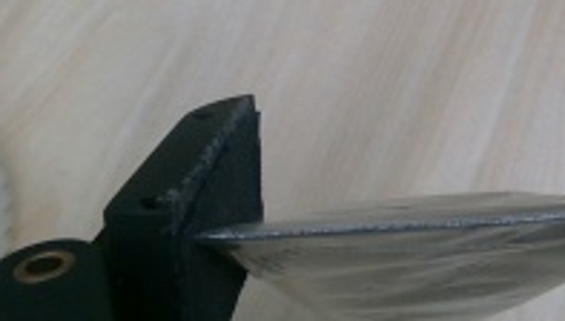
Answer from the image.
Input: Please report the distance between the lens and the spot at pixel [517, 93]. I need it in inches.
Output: 9.0 inches
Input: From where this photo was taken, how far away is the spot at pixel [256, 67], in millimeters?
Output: 239 millimeters
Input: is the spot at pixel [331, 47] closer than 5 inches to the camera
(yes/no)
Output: No
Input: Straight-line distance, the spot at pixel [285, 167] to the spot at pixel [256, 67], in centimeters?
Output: 4.1 centimeters
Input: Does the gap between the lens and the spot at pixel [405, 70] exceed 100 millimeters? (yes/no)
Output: Yes
